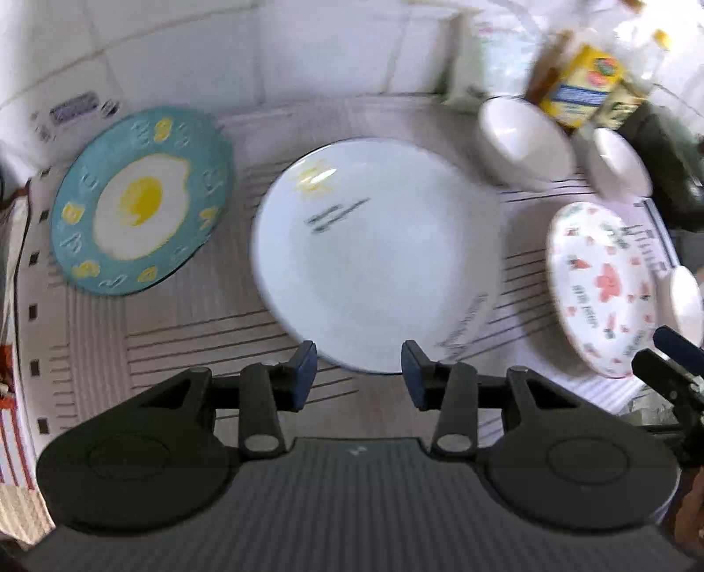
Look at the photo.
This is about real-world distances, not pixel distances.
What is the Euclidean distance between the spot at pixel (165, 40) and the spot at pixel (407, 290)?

approximately 33.4 cm

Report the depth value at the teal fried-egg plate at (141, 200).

approximately 25.5 cm

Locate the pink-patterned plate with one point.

(601, 286)

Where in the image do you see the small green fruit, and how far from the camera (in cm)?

not found

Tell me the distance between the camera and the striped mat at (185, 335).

approximately 21.9 cm

